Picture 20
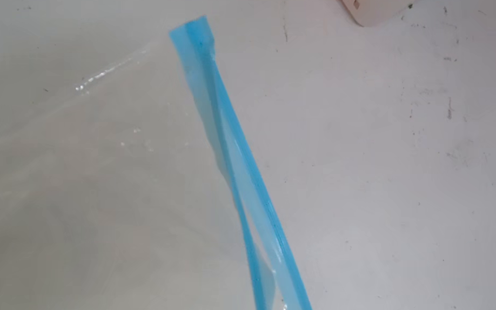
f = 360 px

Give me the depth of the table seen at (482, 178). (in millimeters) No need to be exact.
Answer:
334
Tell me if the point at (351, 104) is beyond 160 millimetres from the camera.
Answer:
Yep
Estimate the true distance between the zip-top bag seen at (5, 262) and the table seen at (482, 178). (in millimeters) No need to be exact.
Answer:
391
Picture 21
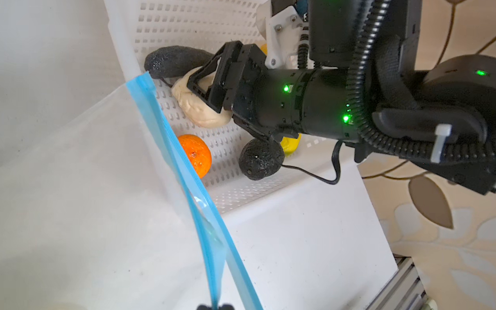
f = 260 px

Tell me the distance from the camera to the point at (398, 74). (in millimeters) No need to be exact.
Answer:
185
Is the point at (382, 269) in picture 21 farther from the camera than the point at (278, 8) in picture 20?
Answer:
Yep
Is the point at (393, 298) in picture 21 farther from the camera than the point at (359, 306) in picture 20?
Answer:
Yep
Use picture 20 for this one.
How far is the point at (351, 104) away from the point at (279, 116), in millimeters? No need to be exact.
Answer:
70
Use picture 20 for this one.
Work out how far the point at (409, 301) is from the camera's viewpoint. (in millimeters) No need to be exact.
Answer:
274
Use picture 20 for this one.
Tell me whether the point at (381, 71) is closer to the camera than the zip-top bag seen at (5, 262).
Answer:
Nope
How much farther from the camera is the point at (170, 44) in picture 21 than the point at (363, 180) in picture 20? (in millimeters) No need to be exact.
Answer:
64
